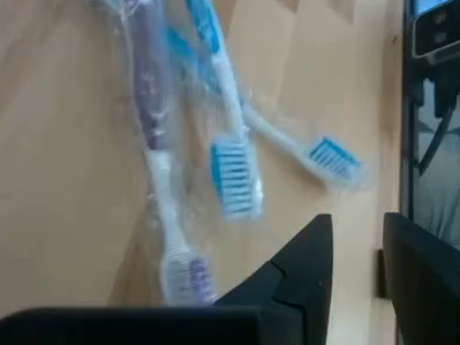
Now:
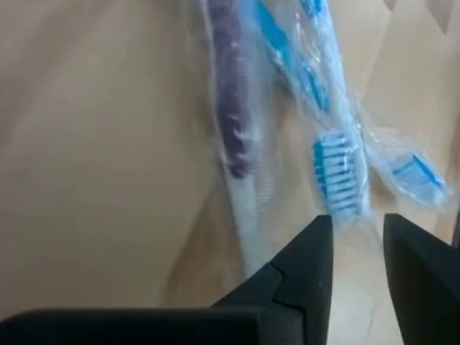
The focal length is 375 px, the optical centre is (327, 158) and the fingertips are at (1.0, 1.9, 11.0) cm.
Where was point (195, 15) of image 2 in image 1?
[119, 40]
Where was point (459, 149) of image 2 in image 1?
[389, 117]
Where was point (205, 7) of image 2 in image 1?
[127, 32]
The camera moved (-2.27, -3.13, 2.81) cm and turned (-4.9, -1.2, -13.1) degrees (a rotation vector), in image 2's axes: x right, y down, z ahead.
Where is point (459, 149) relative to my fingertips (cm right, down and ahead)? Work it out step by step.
Same point in image 1: (389, 117)
Lens distortion: small
Corrected for the turn = (389, 117) rotated by (4.9, 1.2, 13.1) degrees = (409, 101)
Disparity in x = 409 − 459 = -50 px
Pixels from centre = 409 − 327 = 82 px
Depth = (focal length × move right − pixels from centre × move ahead) / disparity = (375 × (-2.27) − 82 × 2.81) / (-50) = (-851.25 − 230.42) / (-50) = -1081.67 / (-50) = 21.6 cm
Right of the camera = (x − centre x) × depth / focal length = (459 − 327) × 21.6 / 375 = 7.6 cm
Down from the camera = (y − centre y) × depth / focal length = (149 − 158) × 21.6 / 375 = -0.5 cm
From the fingertips = (right, down, depth) − fingertips = (7.6, -0.5, 21.6) − (1.0, 1.9, 11.0) = (6.6, -2.4, 10.6) cm
Would closing now pinch that exact spot? no
